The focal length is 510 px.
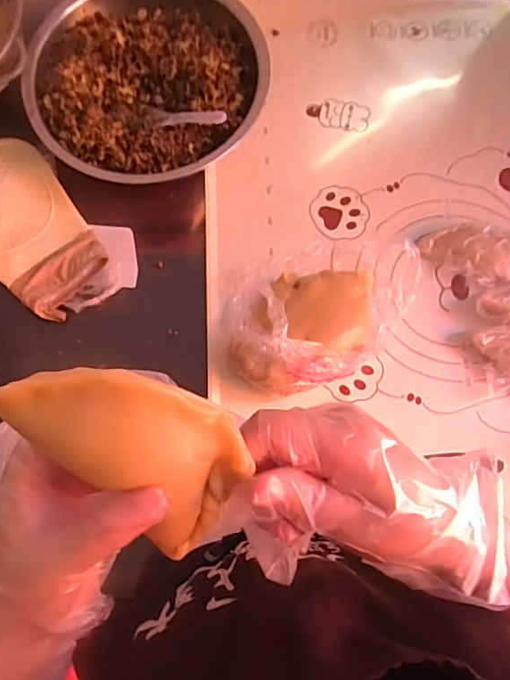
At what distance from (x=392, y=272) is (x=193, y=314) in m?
0.292

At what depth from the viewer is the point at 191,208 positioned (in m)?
0.801

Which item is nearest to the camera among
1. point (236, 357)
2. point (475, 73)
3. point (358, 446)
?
point (358, 446)

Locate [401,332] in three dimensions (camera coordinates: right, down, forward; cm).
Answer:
(20.1, -0.3, 75.9)

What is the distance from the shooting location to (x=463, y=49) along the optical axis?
36.88 inches

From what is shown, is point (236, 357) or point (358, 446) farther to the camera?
point (236, 357)

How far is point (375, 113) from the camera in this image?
88.2 cm

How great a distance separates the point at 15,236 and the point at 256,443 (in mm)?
648

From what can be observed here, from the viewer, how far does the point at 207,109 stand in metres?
0.756

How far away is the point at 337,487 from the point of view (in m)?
0.224

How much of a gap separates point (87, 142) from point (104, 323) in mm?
245

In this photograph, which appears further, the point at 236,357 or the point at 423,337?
the point at 423,337

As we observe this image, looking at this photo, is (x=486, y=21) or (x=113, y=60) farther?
(x=486, y=21)

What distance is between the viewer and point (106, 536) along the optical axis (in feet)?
0.635

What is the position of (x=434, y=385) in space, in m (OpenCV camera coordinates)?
(0.244, 0.070, 0.741)

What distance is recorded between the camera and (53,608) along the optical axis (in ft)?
0.656

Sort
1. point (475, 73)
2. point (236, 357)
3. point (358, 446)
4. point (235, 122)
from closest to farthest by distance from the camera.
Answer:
point (358, 446)
point (236, 357)
point (235, 122)
point (475, 73)

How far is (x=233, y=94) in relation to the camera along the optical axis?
78.0cm

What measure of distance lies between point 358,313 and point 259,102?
0.322m

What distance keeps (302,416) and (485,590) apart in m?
0.126

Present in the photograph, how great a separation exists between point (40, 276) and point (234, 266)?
27.8cm

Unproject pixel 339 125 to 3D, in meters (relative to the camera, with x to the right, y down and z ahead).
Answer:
(0.121, -0.320, 0.876)

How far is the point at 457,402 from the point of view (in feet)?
2.413
